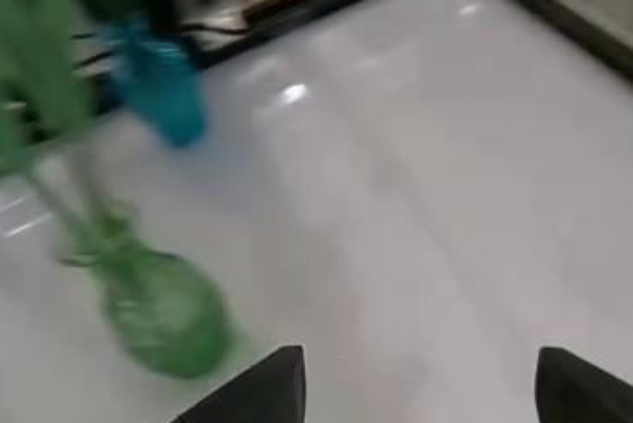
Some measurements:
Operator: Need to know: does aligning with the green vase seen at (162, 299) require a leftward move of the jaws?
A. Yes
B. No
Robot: A
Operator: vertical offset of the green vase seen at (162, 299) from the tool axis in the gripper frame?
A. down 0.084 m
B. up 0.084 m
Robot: A
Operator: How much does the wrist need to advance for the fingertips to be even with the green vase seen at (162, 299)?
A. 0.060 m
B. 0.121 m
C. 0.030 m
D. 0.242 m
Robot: D
